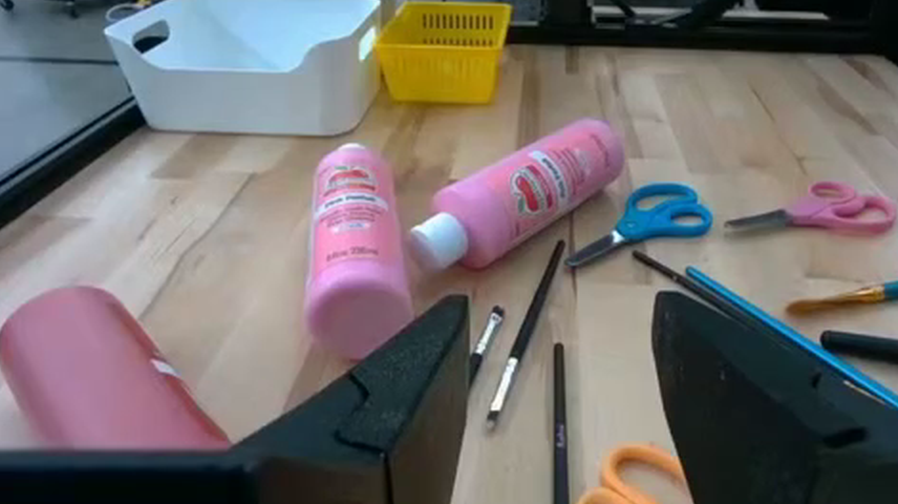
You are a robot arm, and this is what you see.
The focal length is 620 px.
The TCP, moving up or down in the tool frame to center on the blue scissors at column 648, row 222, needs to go 0.085 meters down.
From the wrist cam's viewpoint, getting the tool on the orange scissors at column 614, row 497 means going down.
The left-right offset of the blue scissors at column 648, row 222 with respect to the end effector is 0.078 meters right.
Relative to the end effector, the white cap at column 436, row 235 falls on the left.
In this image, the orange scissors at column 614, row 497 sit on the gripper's right.
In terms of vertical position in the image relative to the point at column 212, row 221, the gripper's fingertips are further down.
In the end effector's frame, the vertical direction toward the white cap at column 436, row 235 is down.
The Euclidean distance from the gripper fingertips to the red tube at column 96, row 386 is 0.192 meters.
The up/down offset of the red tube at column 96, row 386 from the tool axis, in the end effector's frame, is 0.076 meters down.
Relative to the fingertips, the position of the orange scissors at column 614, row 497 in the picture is lower.
